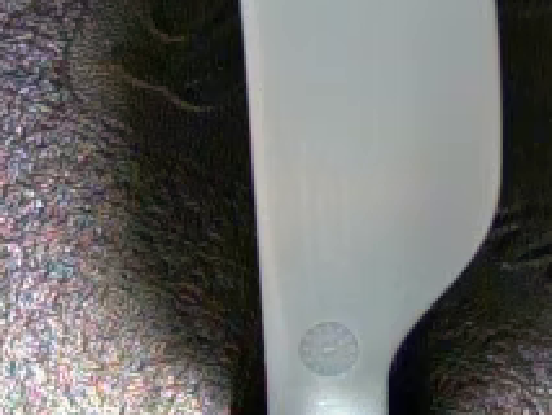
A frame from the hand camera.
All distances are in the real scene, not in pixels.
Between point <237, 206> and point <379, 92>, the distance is 0.019 metres.
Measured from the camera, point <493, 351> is 0.090 metres away.
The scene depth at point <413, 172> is 0.082 metres.
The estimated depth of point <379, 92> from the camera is 0.079 metres.
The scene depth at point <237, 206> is 0.086 metres.
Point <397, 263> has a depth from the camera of 0.086 metres.
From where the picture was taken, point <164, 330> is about 0.092 metres away.
